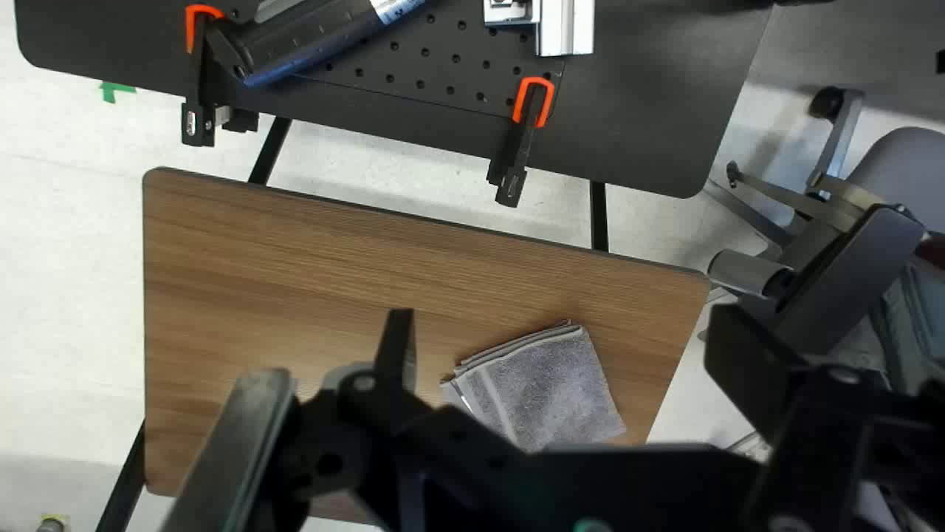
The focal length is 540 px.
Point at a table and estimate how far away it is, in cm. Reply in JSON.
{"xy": [296, 274], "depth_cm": 61.8}
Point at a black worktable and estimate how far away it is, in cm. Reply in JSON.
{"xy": [642, 141], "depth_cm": 54.5}
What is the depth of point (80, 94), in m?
1.240
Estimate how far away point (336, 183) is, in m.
1.304
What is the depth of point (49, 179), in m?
1.317
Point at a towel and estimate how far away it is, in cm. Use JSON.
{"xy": [551, 383], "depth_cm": 65.5}
